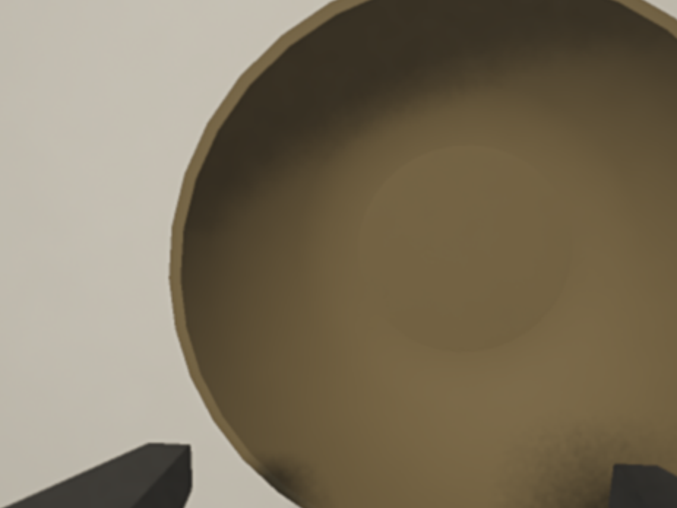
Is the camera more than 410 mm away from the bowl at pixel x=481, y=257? no
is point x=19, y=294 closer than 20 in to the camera yes
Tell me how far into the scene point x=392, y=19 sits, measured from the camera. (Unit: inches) around 6.5 in
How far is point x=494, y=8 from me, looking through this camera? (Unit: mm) around 164 mm
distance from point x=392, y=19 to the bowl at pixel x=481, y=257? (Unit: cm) around 7.9 cm
